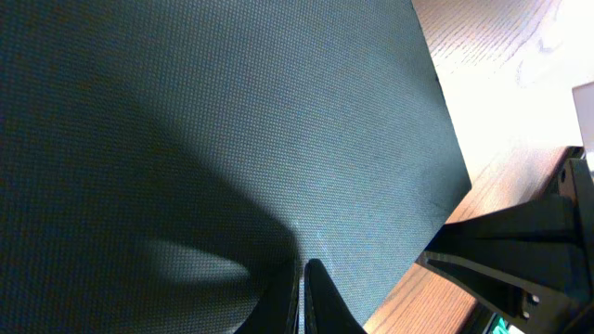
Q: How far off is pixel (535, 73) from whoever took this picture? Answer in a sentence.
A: Measured from the camera, pixel (535, 73) is 39.3 centimeters away.
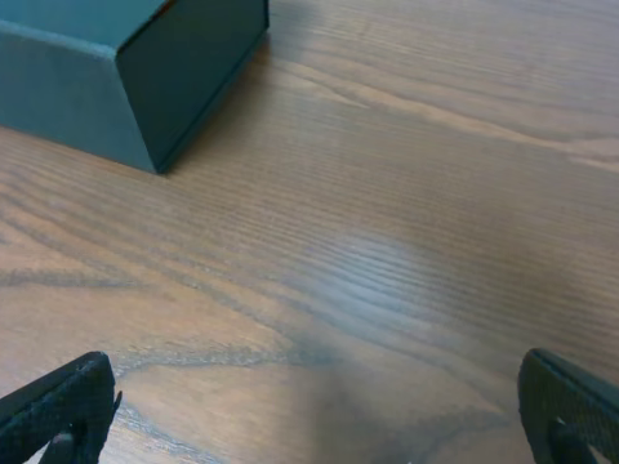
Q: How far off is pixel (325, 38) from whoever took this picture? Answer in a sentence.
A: Measured from the camera, pixel (325, 38) is 34.6 centimeters away.
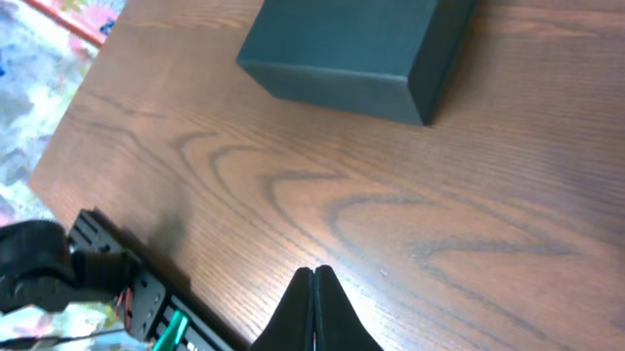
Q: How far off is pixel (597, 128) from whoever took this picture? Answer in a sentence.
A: Measured from the camera, pixel (597, 128) is 24.0 centimeters away.
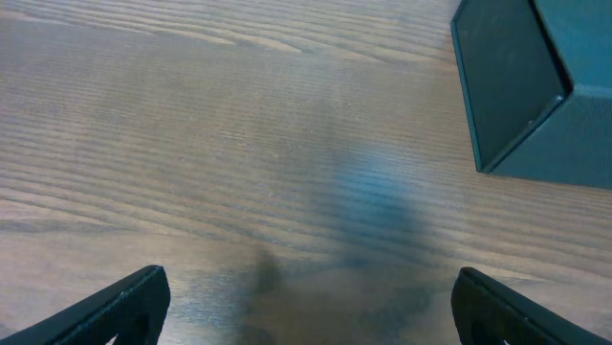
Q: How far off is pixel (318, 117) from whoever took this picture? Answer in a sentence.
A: Measured from the camera, pixel (318, 117) is 24.4 centimeters away.
